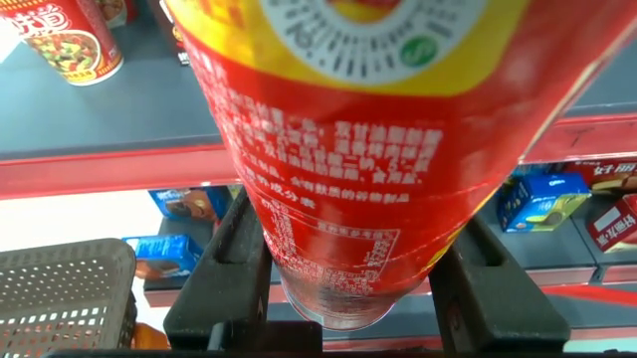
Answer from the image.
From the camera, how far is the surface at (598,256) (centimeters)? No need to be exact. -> 61 centimeters
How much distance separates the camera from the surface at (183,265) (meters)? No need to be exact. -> 0.58 meters
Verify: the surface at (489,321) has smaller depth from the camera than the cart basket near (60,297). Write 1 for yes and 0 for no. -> 1
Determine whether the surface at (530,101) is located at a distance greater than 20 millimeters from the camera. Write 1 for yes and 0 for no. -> 1
